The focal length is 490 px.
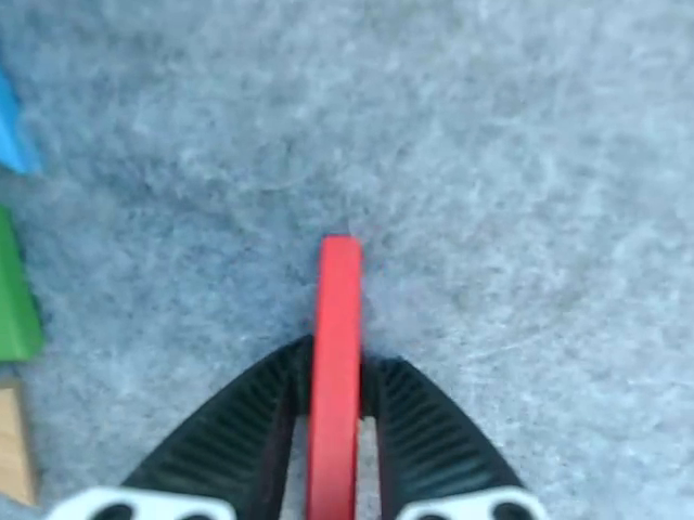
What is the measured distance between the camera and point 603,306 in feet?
0.380

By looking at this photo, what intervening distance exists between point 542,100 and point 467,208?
0.087 feet

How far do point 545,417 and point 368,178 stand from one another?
77mm

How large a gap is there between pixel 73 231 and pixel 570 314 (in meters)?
0.117

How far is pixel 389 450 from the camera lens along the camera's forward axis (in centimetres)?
8.8

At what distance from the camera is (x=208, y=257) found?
4.47 inches

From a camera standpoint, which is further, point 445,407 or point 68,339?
point 68,339

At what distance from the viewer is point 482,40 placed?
0.098m

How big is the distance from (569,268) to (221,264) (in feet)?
0.265

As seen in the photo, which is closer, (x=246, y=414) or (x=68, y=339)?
(x=246, y=414)

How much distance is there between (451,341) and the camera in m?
0.120

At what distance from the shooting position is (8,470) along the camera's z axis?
0.127 metres

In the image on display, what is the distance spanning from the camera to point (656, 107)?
101 mm

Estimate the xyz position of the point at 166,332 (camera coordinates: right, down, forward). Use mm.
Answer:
(-48, 18, 120)

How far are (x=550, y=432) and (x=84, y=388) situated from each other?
120 mm

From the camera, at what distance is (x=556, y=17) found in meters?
0.097

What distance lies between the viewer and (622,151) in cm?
10.4

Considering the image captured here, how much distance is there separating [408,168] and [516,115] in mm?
25

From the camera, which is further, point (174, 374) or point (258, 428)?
point (174, 374)

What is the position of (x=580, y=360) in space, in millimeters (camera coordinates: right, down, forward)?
(54, 25, 121)

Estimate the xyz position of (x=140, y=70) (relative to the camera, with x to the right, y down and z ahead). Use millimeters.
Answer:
(-45, -39, 100)
